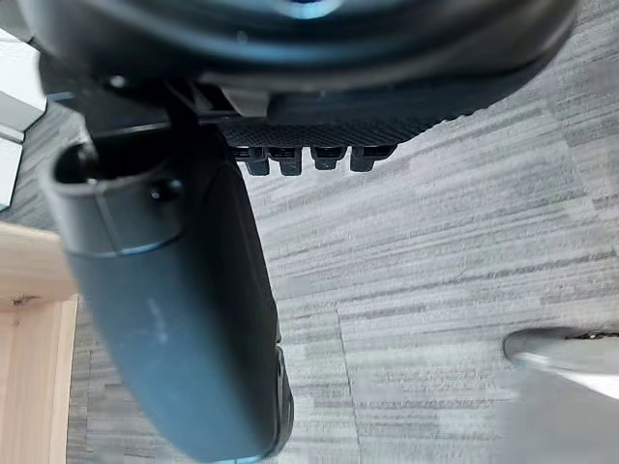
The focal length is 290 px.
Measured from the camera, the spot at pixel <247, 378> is 6 centimetres away.
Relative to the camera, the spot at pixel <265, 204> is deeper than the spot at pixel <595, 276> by 35 centimetres.
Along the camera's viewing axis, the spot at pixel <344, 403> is 58 centimetres out.
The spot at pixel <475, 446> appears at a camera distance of 47 centimetres.
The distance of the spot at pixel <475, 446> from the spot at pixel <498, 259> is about 31 centimetres.
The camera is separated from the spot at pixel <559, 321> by 45 centimetres.
